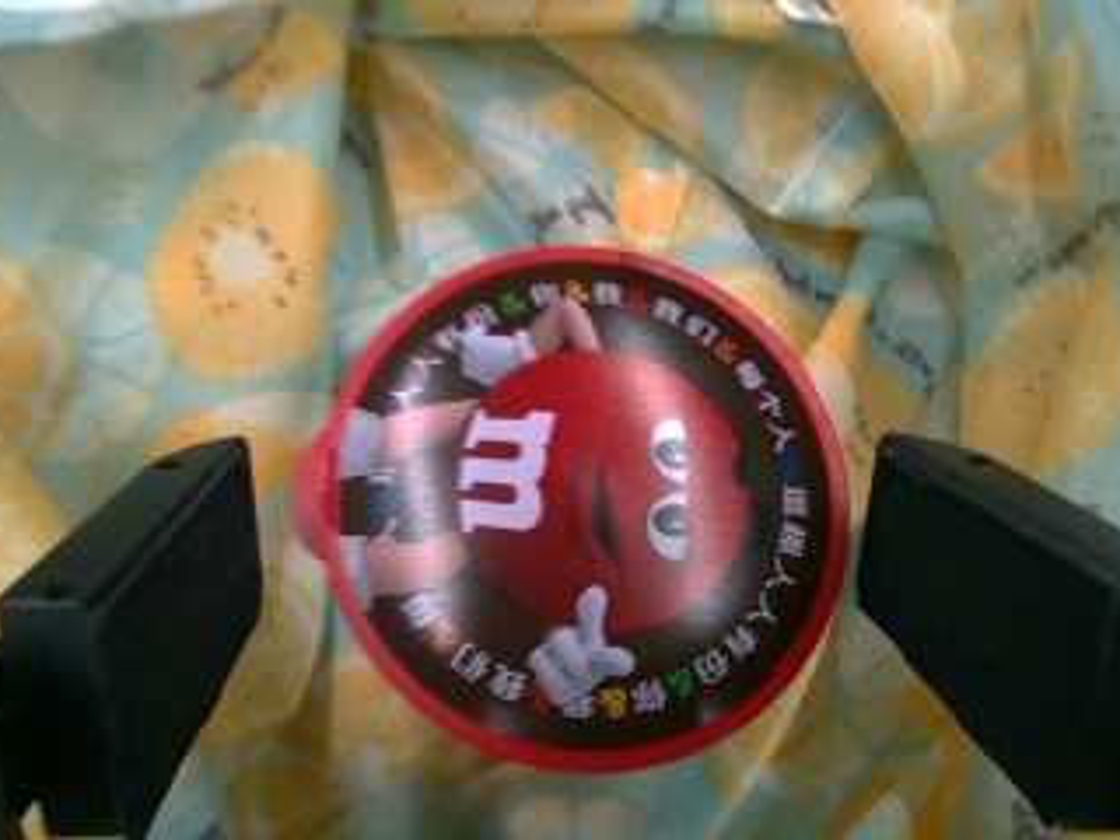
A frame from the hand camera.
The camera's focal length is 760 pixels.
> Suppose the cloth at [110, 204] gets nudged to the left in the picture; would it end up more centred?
No.
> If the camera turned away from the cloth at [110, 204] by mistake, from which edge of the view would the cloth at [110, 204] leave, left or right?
Left.
